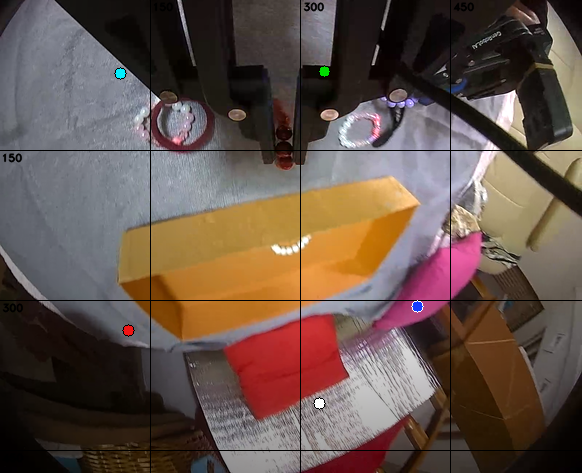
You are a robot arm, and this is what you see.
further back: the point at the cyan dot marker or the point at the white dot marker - The point at the white dot marker
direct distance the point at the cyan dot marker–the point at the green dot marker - 148 mm
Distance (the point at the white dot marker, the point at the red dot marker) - 765 mm
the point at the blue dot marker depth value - 558 mm
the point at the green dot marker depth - 66 mm
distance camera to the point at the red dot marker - 307 mm
